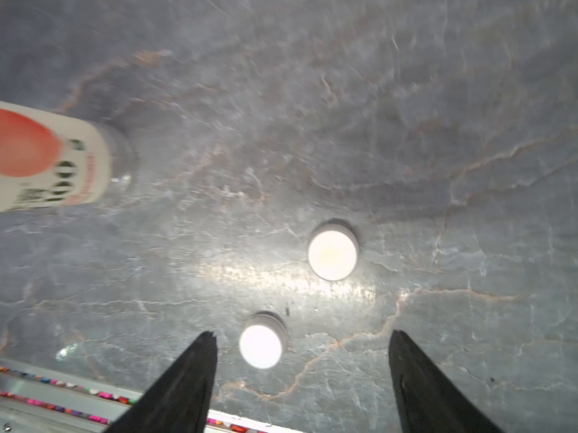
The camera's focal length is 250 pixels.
1. If this photo were rotated 90 degrees clockwise, would the orange-marked bottle at x=26, y=157 end up above or below the white cap at x=334, y=243?
above
2. In a y-up frame laid over the photo, is the y component of the offset vector from the white cap at x=334, y=243 toward the orange-marked bottle at x=26, y=157 positive or negative?
positive
3. Which way, right or left, should the view swing so the shot moves off the white cap at x=334, y=243 and onto the orange-marked bottle at x=26, y=157?
left
